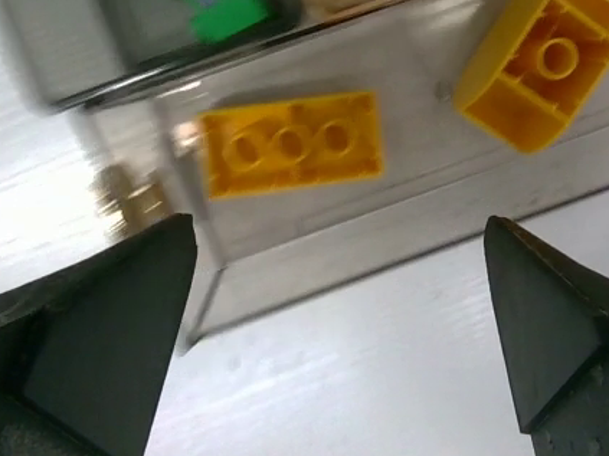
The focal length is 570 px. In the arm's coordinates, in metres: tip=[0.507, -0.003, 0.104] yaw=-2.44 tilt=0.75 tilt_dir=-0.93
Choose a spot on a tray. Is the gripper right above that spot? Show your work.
Tray: at (403, 204)
Spot straight below the gripper: (336, 190)
Error right in the picture ≈ 0.028 m
Error up in the picture ≈ -0.012 m
Picture right, in the arm's axes = (cos(yaw), sin(yaw)) = (cos(-2.44), sin(-2.44)) = (-0.764, -0.645)
Picture up, in the arm's axes = (-sin(yaw), cos(yaw)) = (0.645, -0.764)
Move = error right × picture right + error up × picture up = 0.028 × (-0.764, -0.645) + (-0.012) × (0.645, -0.764) = (-0.029, -0.009) m
Target = tip + move = (0.507, -0.003) + (-0.029, -0.009) = (0.478, -0.012) m
Length of the move = √((-0.029)² + (-0.009)²) = 0.030 m
Lined up (within 0.02 m)? 0.030 ≥ 0.02, so no
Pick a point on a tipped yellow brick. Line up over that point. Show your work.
Tipped yellow brick: at (544, 53)
Spot straight below the gripper: (336, 190)
Error right in the picture ≈ 0.070 m
Error up in the picture ≈ 0.048 m
Picture right, in the arm's axes = (cos(yaw), sin(yaw)) = (cos(-2.44), sin(-2.44)) = (-0.764, -0.645)
Picture up, in the arm's axes = (-sin(yaw), cos(yaw)) = (0.645, -0.764)
Move = error right × picture right + error up × picture up = 0.070 × (-0.764, -0.645) + 0.048 × (0.645, -0.764) = (-0.023, -0.082) m
Target = tip + move = (0.507, -0.003) + (-0.023, -0.082) = (0.484, -0.085) m
Length of the move = √((-0.023)² + (-0.082)²) = 0.085 m
Already lined up (within 0.02 m)? 0.085 ≥ 0.02, so no
